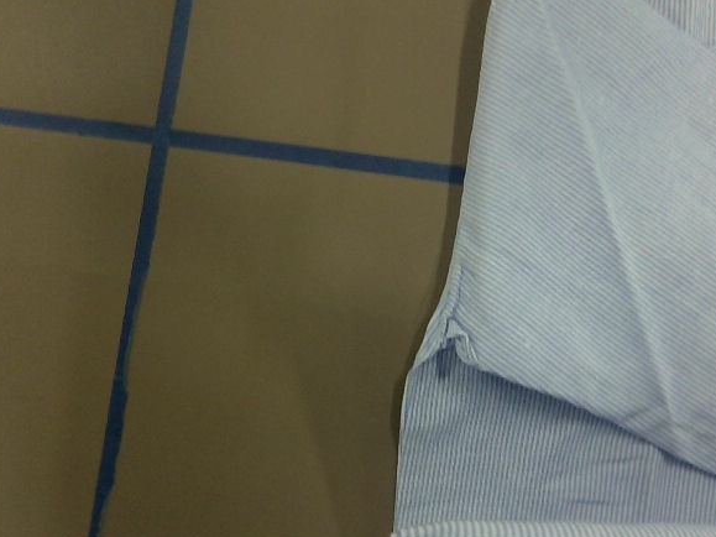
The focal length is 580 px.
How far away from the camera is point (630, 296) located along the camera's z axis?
0.978ft

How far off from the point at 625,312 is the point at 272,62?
0.236 meters

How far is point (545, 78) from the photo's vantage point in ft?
1.005

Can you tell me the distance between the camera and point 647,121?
30.4cm

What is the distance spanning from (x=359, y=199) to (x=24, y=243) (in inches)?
7.57

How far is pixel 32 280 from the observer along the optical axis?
0.325 m

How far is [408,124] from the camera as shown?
0.320 metres

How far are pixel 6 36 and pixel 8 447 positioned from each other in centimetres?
23.8

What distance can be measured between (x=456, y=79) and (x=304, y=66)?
8.6 cm

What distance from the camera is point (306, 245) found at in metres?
0.318

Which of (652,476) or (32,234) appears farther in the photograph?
(32,234)

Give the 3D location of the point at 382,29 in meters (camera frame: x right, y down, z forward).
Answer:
(0.014, -0.134, 0.325)

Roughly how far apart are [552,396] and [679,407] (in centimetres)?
6.5

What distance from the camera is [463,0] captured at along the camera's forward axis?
12.72 inches

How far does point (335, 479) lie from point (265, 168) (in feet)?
0.572

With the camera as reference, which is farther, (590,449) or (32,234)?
(32,234)

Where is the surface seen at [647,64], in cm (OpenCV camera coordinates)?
(15.5, -10.9, 30.9)

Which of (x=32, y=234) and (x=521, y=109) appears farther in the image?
(x=32, y=234)

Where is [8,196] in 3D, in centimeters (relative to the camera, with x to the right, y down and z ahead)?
(-20.1, -4.1, 33.0)

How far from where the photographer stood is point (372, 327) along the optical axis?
0.312 meters

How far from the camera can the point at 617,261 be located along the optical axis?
0.977 feet
